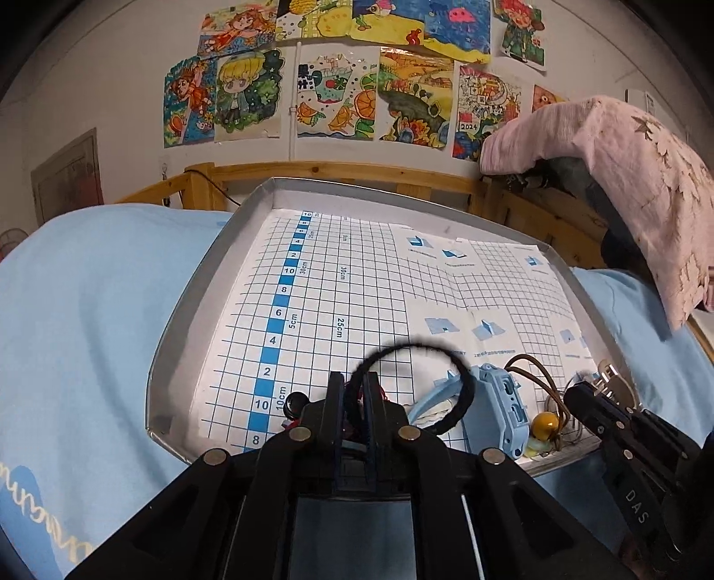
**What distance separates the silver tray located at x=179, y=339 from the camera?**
about 11.9 cm

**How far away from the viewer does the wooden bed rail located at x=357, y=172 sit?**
about 82.1 cm

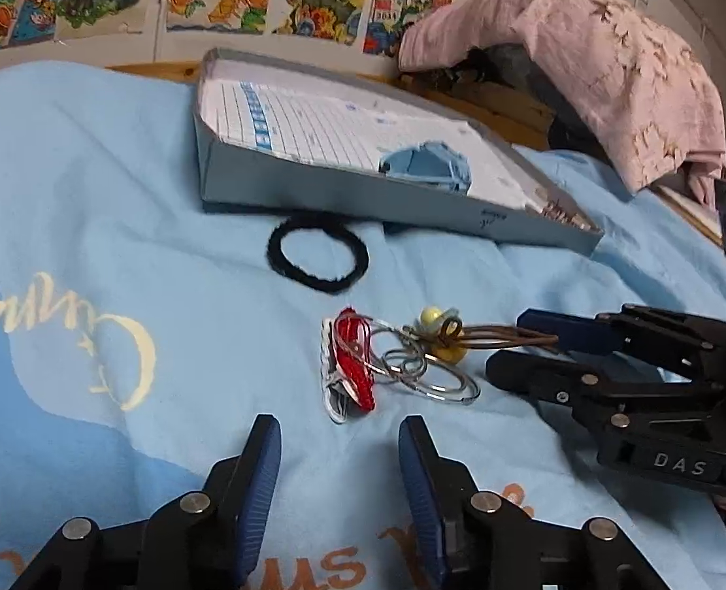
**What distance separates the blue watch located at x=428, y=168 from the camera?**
about 25.6 cm

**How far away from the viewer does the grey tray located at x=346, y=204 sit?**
about 22.3 cm

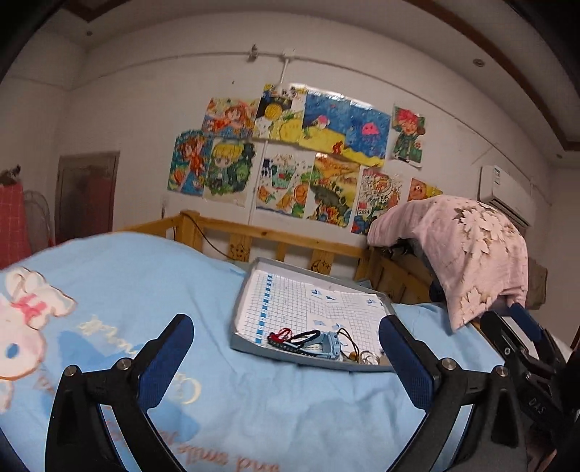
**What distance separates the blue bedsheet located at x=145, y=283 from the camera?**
about 31.3 cm

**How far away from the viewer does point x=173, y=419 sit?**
about 17.4 cm

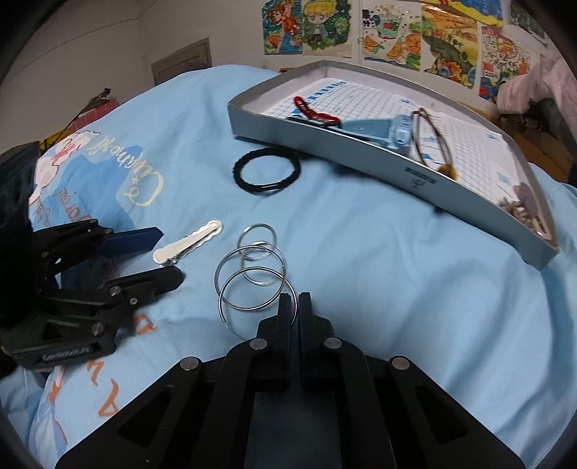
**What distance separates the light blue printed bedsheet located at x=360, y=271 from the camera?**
about 12.2 cm

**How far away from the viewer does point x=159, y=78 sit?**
about 137.9 cm

